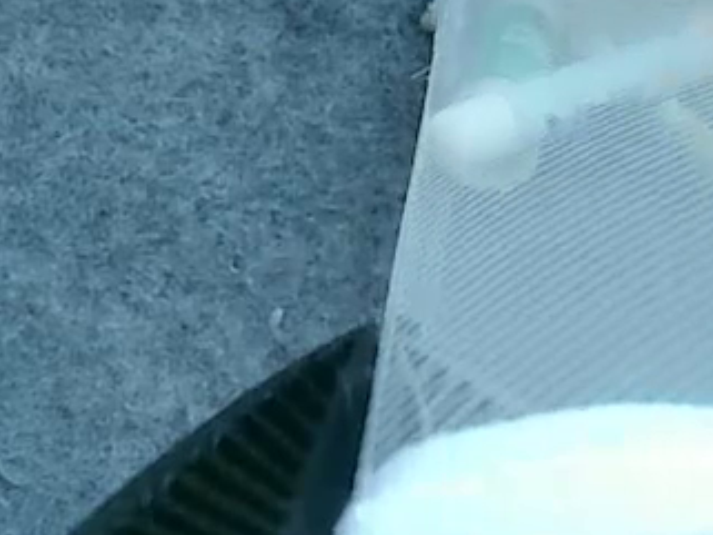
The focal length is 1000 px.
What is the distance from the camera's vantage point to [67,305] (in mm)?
249

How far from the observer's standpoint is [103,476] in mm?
253

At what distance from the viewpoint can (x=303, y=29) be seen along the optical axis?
241 millimetres

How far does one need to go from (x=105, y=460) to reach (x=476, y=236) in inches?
4.20

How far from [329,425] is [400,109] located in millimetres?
138

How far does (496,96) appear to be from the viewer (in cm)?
22.9

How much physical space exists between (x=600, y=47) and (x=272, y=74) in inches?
3.09

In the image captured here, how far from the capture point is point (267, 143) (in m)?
0.24

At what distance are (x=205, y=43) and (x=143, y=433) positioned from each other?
96mm

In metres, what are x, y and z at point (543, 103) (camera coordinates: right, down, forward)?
(0.043, -0.038, 0.228)

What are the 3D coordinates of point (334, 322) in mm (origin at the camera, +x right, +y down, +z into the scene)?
(-5, 14, 247)

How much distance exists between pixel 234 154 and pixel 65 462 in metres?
0.09

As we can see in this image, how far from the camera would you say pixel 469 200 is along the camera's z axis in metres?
0.23

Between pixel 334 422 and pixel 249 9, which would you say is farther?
pixel 249 9

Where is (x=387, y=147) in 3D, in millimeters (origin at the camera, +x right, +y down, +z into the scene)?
(8, -29, 243)

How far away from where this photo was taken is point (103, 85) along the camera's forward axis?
9.57 inches

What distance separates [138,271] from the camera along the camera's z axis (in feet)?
0.81

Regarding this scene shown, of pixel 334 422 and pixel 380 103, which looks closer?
pixel 334 422

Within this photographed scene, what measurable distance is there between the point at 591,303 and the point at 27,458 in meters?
0.14

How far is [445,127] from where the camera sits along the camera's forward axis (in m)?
0.23

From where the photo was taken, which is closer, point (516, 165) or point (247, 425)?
point (247, 425)
